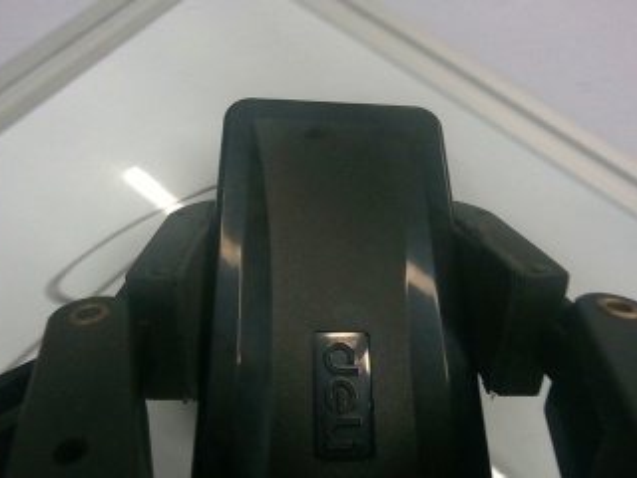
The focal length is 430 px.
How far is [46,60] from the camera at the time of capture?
0.134 m

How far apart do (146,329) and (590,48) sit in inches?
7.45

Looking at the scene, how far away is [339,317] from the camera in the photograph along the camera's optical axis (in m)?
0.073

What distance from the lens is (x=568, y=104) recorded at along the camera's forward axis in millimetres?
158

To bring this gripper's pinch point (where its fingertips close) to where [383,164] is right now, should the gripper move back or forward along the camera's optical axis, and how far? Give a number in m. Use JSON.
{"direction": "back", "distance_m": 0.027}

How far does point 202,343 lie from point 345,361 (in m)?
0.025

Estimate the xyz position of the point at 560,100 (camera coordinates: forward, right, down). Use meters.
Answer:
(0.157, 0.086, -0.049)

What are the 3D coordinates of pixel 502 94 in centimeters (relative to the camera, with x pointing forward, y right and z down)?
(15.4, 6.4, -5.0)

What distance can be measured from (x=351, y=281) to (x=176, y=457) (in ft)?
0.177

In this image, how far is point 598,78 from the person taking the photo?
0.165 meters

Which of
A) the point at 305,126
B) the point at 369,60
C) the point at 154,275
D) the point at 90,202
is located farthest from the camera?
the point at 369,60

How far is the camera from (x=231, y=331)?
0.236ft

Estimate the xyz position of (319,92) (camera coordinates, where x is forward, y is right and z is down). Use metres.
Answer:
(0.145, 0.000, -0.049)

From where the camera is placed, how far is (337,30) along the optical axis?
155 millimetres

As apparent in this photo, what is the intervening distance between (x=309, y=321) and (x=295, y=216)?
0.77 inches

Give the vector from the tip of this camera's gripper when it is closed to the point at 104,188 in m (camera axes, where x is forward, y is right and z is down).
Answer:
(0.009, -0.065, -0.021)

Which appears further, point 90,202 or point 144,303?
point 90,202

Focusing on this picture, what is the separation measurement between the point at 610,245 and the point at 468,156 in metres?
0.051

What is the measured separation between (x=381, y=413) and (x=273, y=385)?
17 mm

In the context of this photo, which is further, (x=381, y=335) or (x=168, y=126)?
(x=168, y=126)

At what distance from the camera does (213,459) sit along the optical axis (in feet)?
0.217

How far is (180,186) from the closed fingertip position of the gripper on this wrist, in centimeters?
5.0

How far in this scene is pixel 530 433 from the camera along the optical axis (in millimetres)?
105

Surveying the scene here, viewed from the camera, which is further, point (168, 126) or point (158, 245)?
point (168, 126)

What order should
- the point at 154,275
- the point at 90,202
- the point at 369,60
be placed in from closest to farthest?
the point at 154,275 < the point at 90,202 < the point at 369,60

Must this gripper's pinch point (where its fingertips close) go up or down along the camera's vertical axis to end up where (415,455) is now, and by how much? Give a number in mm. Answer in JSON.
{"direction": "down", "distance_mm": 27}

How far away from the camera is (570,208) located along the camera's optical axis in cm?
14.2
